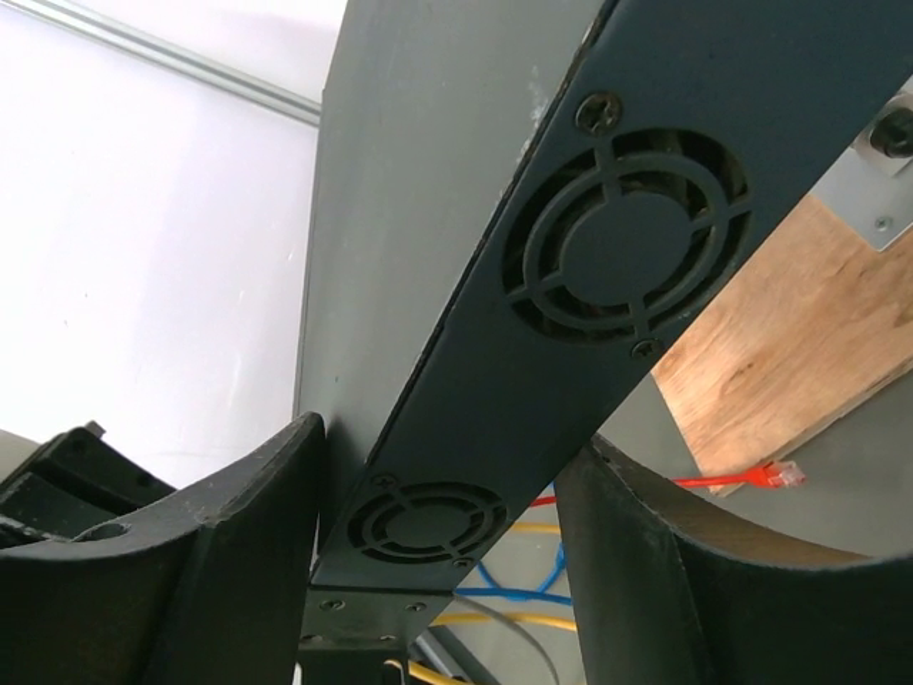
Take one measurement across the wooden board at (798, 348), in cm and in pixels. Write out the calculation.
Actual span ≈ 17.4 cm
Edges: (698, 464), (884, 251)
Span in pixels = √((884 - 698)² + (464 - 251)²) = 283 px
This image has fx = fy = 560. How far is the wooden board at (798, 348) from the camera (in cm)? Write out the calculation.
Distance from the camera = focal length · actual span / span in pixels = 560 · 17.4 / 283 = 34.4 cm
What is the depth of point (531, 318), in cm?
8.9
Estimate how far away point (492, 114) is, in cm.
8.1
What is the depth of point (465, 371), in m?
0.095
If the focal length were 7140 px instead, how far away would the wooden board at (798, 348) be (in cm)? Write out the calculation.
Distance from the camera = focal length · actual span / span in pixels = 7140 · 17.4 / 283 = 439.0 cm
